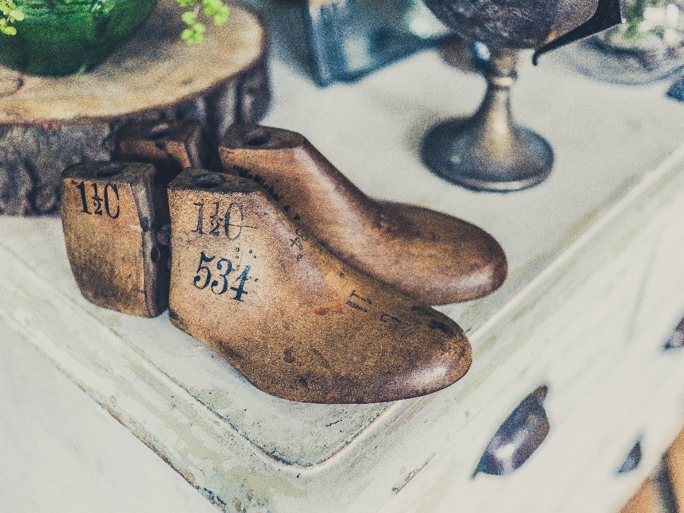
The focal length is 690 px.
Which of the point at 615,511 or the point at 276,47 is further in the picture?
the point at 615,511

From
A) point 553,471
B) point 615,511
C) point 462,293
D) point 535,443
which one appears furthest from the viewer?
point 615,511

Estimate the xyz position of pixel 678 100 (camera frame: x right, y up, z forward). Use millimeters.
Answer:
(365, 169, 755)

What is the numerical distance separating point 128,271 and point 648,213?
1.46 feet

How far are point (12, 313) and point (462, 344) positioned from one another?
13.5 inches

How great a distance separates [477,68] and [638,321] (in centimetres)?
34

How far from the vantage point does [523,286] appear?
1.74ft

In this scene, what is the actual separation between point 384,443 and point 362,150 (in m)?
0.33

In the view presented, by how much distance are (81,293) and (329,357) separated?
21 cm

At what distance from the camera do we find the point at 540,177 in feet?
2.11

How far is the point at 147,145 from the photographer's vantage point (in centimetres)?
48

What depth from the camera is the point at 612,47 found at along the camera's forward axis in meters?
0.73

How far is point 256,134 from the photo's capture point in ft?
1.59

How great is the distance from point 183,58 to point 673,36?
1.58 ft

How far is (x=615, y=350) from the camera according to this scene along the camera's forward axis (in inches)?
28.3

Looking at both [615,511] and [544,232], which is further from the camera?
[615,511]

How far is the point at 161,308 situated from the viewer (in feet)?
1.62

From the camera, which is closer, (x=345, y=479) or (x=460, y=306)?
(x=345, y=479)

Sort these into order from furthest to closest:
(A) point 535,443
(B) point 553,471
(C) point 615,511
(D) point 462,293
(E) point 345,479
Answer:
(C) point 615,511 > (B) point 553,471 > (A) point 535,443 > (D) point 462,293 > (E) point 345,479

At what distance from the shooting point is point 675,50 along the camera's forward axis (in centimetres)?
71

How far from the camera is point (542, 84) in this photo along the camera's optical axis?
2.60 ft

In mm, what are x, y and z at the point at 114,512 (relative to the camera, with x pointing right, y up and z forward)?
(-198, -221, 595)

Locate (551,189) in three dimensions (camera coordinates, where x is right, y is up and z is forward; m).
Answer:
(0.19, 0.06, 0.64)
